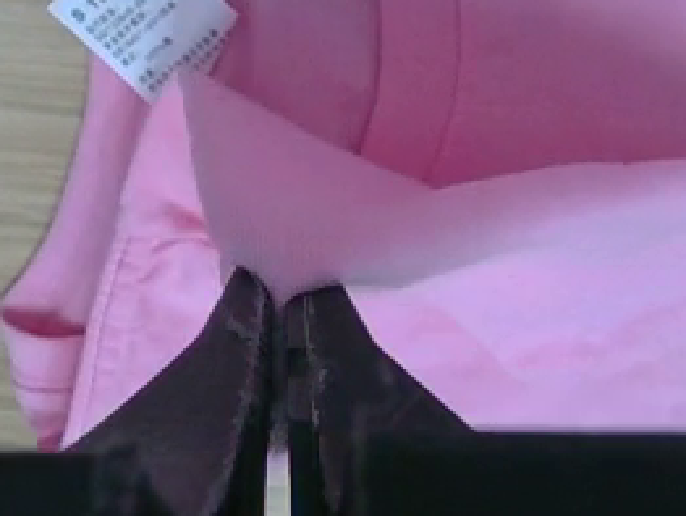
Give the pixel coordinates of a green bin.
There isn't a green bin in this view.
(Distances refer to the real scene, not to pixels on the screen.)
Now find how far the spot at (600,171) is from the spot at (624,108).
The distance is about 2.1 cm.
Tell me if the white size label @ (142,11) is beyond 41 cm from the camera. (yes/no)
No
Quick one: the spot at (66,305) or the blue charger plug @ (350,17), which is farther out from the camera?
No blue charger plug in view, so I can't say.
